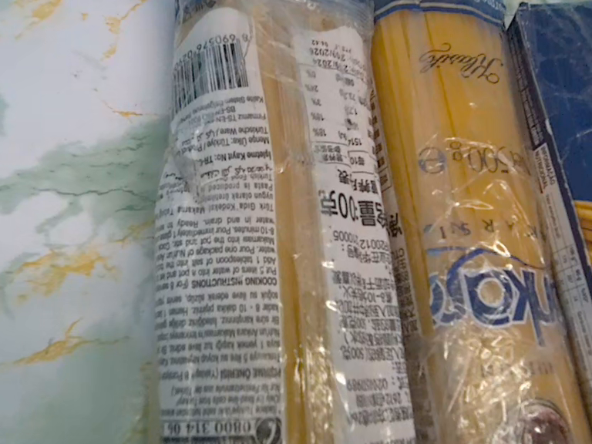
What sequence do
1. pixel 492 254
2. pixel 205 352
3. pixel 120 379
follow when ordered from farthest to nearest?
pixel 492 254
pixel 120 379
pixel 205 352

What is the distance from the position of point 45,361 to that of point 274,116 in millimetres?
97

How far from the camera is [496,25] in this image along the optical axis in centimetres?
21.1

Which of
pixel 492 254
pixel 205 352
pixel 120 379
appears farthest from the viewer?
pixel 492 254

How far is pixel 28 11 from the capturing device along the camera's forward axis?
176mm

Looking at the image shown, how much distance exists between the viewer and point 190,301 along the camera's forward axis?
5.41 inches

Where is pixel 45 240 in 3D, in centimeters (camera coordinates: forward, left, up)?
(15.6, 7.9, -0.5)

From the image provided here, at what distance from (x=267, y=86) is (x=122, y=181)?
0.189ft

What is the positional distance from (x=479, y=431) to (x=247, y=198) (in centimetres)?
9.2

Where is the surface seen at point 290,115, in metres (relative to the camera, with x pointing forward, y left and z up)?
(0.162, 0.002, 0.032)

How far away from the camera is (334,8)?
0.615 ft

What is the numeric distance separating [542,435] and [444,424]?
0.027 metres

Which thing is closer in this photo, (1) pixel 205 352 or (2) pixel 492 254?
(1) pixel 205 352

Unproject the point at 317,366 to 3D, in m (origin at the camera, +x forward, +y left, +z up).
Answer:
(0.139, -0.005, -0.035)

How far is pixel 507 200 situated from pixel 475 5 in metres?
0.076

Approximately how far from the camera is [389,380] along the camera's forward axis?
0.154m

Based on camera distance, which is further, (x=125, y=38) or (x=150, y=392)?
(x=125, y=38)

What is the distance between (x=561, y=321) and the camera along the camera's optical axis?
182mm

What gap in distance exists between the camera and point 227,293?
0.138 m

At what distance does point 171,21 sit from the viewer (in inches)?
7.74

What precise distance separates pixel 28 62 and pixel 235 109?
0.079 m

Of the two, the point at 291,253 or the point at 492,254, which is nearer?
the point at 291,253

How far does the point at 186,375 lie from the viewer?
0.132 meters
